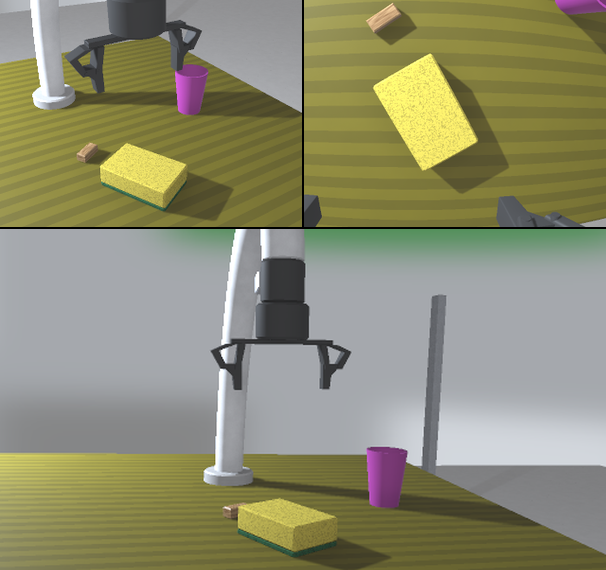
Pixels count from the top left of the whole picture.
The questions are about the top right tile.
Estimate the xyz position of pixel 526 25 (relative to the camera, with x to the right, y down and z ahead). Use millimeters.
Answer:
(94, -113, 317)

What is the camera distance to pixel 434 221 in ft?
1.123

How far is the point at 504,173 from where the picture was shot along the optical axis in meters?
0.345

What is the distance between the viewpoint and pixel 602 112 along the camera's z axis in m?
0.356

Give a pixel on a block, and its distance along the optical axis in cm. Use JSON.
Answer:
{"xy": [383, 18], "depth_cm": 27.5}

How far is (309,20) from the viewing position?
0.898 feet

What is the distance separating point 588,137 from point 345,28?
368 millimetres

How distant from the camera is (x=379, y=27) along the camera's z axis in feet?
0.908

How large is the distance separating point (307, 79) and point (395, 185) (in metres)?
0.179

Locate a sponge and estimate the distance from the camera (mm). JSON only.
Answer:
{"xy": [426, 113], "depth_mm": 279}

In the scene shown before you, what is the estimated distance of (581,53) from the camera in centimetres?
33.5

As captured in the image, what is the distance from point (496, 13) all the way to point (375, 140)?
21.9 cm

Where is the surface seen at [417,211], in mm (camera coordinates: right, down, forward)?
(-49, 134, 336)

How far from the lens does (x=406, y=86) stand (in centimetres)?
27.1

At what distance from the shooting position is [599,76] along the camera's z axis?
1.133 feet
